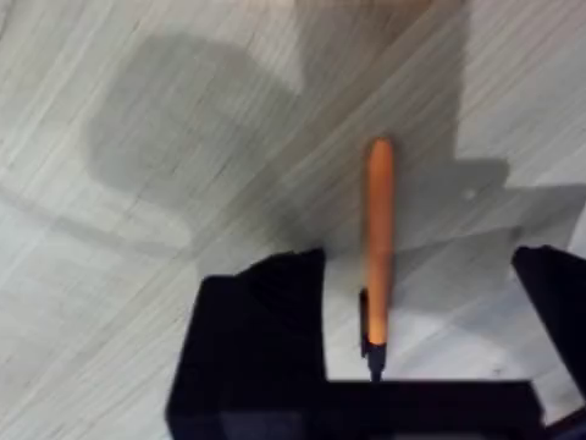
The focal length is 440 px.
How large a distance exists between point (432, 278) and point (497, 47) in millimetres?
110

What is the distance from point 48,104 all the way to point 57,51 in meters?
0.019

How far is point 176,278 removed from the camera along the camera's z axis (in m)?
0.206

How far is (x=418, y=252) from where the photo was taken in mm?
208

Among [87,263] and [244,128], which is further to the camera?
[87,263]

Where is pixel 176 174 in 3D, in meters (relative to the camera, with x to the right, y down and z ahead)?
(-0.045, -0.018, 0.177)

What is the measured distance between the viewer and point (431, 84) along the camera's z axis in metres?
0.163

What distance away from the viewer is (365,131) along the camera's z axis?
0.171 meters

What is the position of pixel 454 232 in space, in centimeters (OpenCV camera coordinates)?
(7.5, 0.6, 20.3)

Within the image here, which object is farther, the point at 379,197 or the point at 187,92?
the point at 379,197

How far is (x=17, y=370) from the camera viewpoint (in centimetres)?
23.4

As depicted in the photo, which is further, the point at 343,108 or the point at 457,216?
the point at 457,216

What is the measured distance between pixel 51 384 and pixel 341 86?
0.213 metres

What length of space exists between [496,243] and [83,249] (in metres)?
0.187

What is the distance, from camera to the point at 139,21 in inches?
5.72

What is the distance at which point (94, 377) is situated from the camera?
0.789ft

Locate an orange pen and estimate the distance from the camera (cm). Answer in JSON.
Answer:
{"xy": [379, 238], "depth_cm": 19.2}

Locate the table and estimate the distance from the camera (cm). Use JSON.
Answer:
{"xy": [77, 306], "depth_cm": 21.1}

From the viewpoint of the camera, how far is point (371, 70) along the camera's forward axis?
0.520 feet
